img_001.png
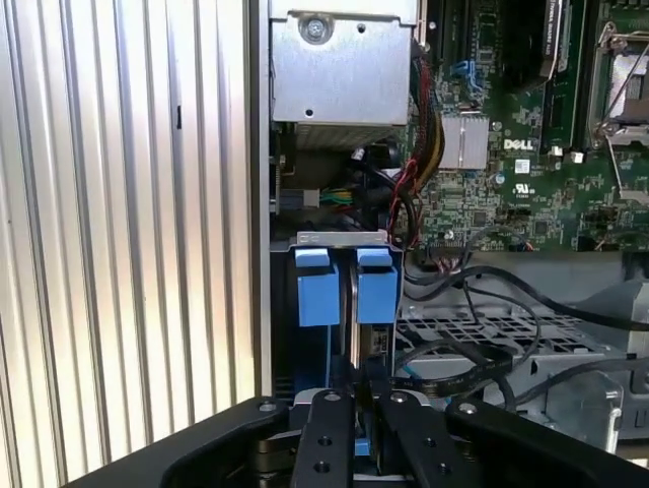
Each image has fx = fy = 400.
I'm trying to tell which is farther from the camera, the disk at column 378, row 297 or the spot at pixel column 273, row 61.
The disk at column 378, row 297.

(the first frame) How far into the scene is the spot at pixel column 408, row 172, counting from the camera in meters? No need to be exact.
0.28 meters.

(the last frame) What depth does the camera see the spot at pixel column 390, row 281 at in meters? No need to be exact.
0.20 meters.

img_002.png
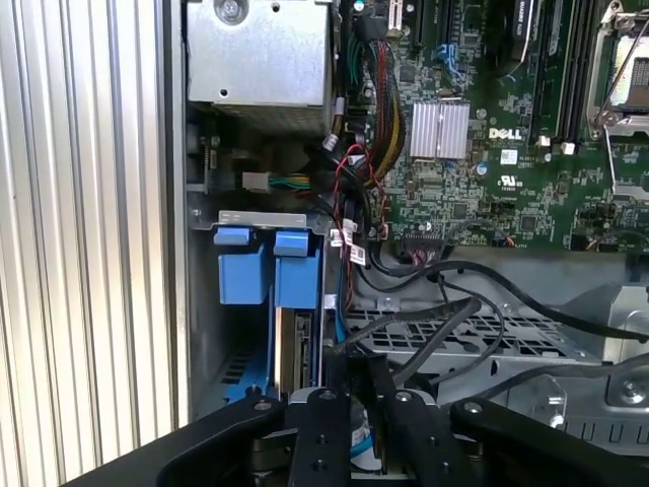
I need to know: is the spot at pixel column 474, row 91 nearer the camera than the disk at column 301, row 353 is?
Nope.

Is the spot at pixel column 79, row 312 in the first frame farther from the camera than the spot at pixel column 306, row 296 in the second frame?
Yep.

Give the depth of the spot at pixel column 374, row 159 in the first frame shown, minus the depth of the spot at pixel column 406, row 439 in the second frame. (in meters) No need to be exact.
0.22 meters.

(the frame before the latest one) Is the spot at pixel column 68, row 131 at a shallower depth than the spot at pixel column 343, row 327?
Nope.

